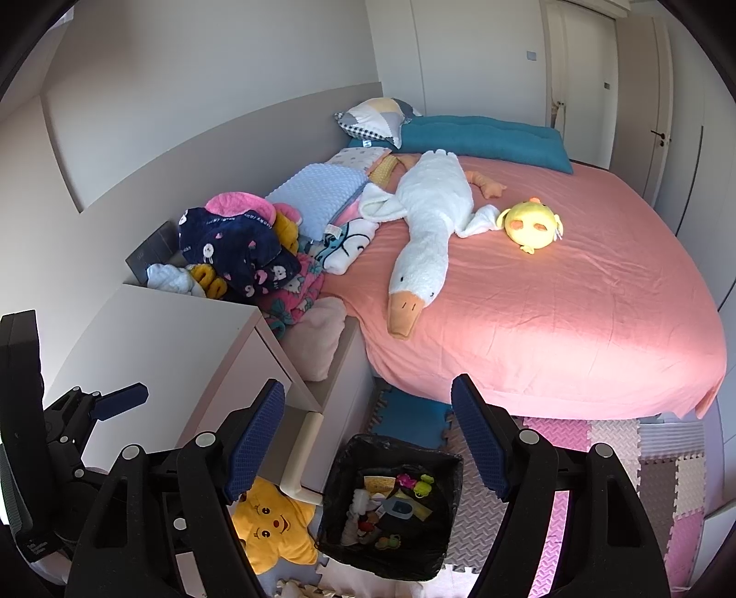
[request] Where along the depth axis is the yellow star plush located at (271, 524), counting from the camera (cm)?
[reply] approximately 64.8 cm
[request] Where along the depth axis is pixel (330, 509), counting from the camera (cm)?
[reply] approximately 62.3 cm
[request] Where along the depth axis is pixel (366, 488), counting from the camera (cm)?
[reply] approximately 76.6 cm
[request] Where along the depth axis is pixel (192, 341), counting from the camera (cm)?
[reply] approximately 33.1 cm
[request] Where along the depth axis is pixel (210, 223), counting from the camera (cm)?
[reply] approximately 58.8 cm
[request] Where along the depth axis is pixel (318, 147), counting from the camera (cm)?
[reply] approximately 127.6 cm
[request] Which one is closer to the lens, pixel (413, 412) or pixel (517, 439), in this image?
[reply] pixel (517, 439)
